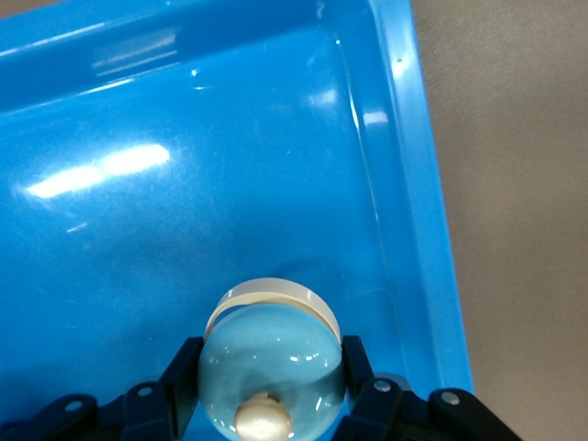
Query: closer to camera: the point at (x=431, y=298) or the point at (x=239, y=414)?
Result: the point at (x=239, y=414)
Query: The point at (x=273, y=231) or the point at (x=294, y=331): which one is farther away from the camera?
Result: the point at (x=273, y=231)
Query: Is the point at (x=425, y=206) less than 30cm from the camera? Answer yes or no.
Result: yes
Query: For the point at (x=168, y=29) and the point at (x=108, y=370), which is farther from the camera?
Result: the point at (x=108, y=370)
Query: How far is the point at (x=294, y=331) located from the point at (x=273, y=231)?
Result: approx. 6.2cm
